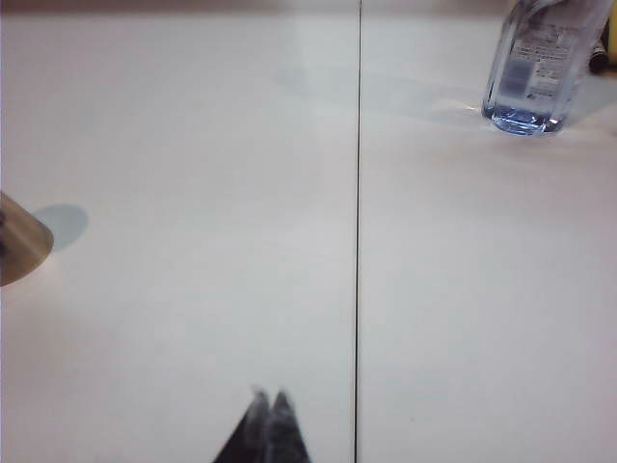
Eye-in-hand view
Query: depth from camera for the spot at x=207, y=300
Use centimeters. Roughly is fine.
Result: The depth is 23 cm.
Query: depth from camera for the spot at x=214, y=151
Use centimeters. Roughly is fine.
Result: The depth is 32 cm.
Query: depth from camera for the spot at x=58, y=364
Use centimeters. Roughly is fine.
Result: The depth is 20 cm.
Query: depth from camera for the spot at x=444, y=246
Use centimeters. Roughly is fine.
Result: The depth is 25 cm.
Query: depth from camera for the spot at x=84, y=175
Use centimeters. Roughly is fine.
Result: The depth is 31 cm.
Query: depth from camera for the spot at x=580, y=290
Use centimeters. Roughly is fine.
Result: The depth is 23 cm.
